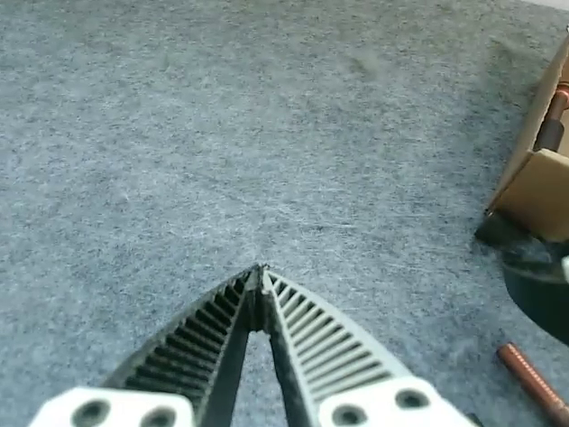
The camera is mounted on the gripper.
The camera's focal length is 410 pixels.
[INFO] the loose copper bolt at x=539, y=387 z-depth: 16.5 centimetres
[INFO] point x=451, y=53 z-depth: 31.0 centimetres
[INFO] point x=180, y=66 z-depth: 30.1 centimetres
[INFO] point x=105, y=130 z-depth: 26.3 centimetres
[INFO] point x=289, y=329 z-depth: 10.2 centimetres
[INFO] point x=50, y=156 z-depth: 25.0 centimetres
